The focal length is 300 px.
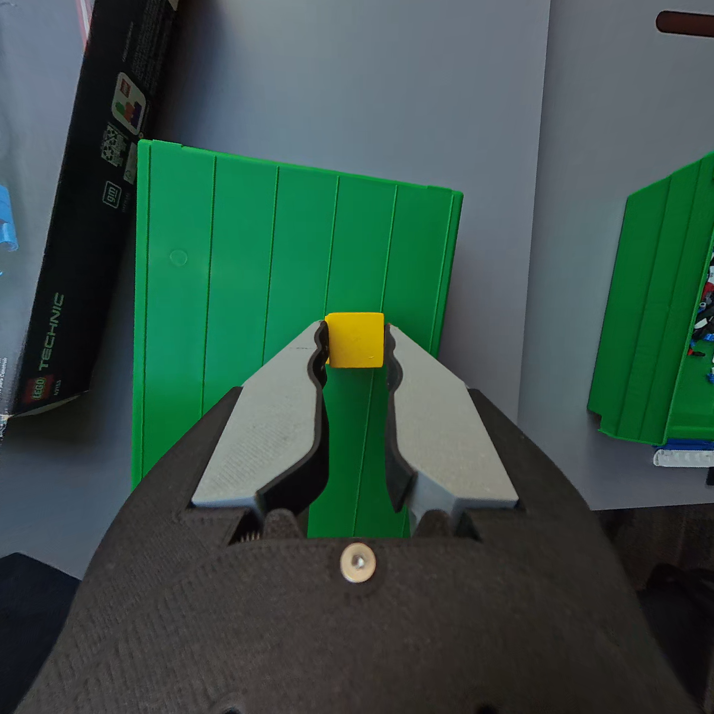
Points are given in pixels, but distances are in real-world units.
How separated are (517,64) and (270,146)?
231 millimetres

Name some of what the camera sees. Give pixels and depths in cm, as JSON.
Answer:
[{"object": "black box", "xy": [92, 216], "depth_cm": 22.0}, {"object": "yellow cube", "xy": [355, 339], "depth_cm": 13.6}, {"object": "flat green ribbed panel", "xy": [247, 293], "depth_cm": 17.8}]

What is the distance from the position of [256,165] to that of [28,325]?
0.188 meters

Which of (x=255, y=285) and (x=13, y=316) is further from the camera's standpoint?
(x=13, y=316)

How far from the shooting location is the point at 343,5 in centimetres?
25.0

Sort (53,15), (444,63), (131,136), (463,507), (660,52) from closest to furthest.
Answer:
(463,507) < (53,15) < (131,136) < (444,63) < (660,52)

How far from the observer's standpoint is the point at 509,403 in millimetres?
312

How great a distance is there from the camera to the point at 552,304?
36.4 cm

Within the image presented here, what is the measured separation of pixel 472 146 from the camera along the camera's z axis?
0.274 m

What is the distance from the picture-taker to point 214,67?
0.818ft

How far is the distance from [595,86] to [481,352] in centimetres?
32.4

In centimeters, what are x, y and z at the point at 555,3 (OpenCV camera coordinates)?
(20.7, -36.8, 31.2)

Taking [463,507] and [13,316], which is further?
[13,316]

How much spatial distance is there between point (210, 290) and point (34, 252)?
0.420 feet

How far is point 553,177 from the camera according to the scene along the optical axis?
1.117 ft

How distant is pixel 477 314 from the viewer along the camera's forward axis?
297 mm

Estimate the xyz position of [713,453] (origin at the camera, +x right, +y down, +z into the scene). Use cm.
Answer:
(49.0, 13.2, 41.2)

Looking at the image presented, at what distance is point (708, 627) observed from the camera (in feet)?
2.573
